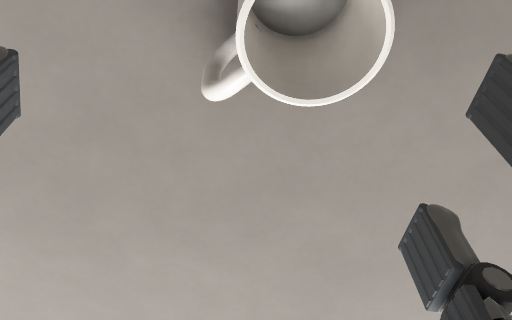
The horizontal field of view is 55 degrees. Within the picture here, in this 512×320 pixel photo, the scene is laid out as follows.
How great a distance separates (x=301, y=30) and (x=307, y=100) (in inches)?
3.13

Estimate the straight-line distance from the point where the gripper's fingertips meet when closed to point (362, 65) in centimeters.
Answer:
12.8

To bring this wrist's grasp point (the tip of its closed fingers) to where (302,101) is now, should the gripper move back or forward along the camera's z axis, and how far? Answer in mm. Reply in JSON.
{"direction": "forward", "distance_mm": 107}

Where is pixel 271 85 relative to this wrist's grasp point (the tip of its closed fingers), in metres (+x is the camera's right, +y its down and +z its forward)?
(0.012, -0.028, 0.105)

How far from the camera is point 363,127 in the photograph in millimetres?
367

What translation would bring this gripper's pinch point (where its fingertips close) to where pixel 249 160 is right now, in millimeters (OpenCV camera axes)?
(-1, 11, 236)

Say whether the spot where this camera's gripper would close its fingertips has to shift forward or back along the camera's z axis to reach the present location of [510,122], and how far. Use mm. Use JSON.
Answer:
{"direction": "back", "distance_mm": 22}

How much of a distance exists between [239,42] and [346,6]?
102 mm

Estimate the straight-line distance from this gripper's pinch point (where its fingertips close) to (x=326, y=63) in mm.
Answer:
147

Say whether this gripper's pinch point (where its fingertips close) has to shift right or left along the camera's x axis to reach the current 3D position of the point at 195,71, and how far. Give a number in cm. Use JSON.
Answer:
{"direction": "left", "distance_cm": 3.8}

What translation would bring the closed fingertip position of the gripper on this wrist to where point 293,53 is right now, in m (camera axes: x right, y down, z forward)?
(0.027, -0.054, 0.149)

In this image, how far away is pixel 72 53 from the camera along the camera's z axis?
1.067ft

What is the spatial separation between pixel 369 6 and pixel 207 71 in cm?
9.7

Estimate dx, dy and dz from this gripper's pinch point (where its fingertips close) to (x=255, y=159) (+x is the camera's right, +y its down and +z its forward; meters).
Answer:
(0.003, 0.010, 0.236)

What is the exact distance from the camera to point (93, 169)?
0.38 m

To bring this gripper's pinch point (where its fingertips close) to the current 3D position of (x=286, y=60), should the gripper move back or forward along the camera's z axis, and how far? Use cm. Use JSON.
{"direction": "forward", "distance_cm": 13.9}

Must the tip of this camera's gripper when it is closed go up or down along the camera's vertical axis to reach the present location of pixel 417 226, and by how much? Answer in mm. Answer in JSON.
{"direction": "down", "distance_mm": 33}

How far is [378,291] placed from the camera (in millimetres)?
485

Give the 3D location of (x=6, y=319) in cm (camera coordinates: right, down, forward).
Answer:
(-25.4, 16.2, 49.5)

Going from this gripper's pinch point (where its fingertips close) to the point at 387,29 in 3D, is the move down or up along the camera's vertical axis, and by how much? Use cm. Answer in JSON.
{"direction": "up", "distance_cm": 5.1}
